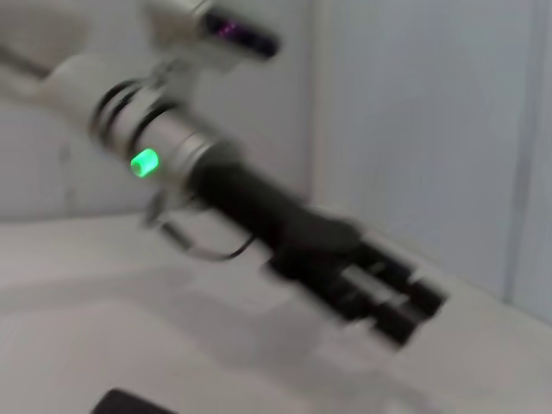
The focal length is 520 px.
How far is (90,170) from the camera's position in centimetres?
80.0

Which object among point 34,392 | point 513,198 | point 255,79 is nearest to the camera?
point 34,392

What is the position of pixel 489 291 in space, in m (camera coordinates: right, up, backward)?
(0.262, -0.104, -0.664)

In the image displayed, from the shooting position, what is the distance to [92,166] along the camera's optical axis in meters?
0.800

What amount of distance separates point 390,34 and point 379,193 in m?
0.236

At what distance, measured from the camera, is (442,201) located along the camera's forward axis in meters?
0.713

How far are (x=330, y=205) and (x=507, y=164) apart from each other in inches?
14.16

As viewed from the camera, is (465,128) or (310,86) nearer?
(465,128)

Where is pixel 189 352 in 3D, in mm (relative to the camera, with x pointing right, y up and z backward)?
(-88, -137, -498)

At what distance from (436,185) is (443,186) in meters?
0.012

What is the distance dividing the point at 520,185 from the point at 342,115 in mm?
339

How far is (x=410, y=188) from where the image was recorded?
2.498ft

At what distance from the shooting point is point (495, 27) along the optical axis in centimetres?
61.2

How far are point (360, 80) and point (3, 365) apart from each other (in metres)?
0.618

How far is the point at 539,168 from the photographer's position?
1.935 ft

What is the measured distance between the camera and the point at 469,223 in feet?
2.232

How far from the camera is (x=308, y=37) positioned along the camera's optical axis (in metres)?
0.898

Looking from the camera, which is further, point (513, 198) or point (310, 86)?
point (310, 86)

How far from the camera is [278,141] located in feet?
3.023

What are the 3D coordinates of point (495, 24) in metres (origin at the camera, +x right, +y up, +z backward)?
(0.247, 0.213, -0.611)

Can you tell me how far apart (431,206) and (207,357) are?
0.394m

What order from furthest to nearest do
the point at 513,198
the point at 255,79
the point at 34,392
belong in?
the point at 255,79 > the point at 513,198 > the point at 34,392
